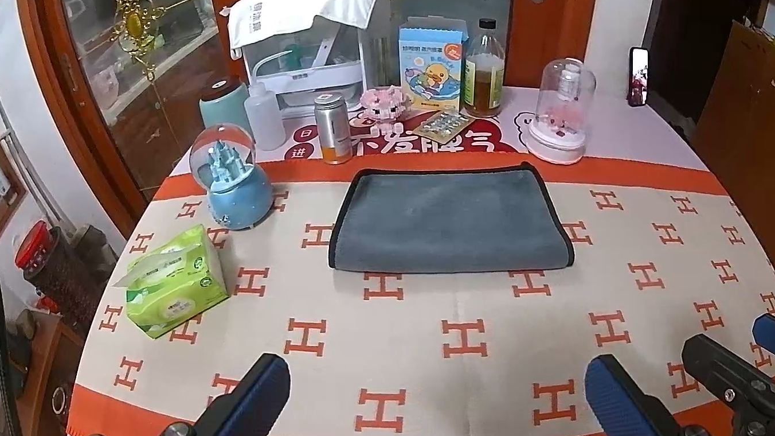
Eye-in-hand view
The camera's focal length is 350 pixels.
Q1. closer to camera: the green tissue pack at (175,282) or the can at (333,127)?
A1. the green tissue pack

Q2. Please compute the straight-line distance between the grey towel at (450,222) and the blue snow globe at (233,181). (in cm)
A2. 30.2cm

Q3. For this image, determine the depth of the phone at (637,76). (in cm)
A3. 69.7cm

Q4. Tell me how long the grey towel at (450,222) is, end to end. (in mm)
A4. 294mm

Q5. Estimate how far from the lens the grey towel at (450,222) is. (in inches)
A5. 17.9in

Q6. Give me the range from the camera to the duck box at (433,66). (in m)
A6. 0.599m

